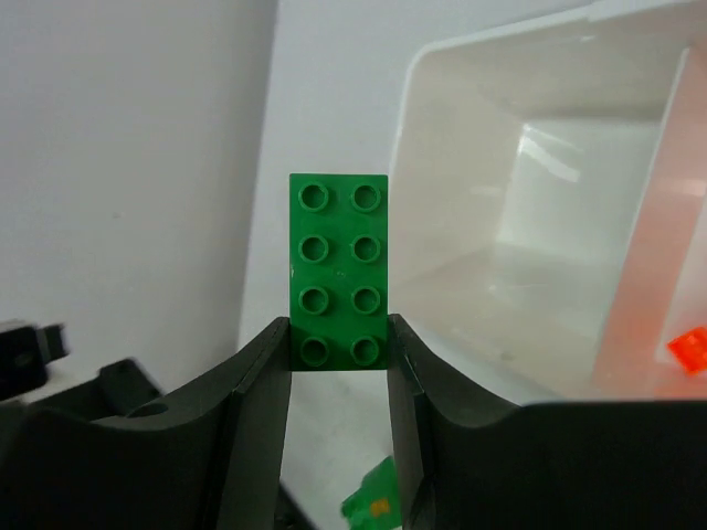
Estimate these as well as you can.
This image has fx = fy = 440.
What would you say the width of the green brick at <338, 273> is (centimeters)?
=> 3.1
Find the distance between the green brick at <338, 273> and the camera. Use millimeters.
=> 139
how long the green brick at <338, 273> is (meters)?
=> 0.062
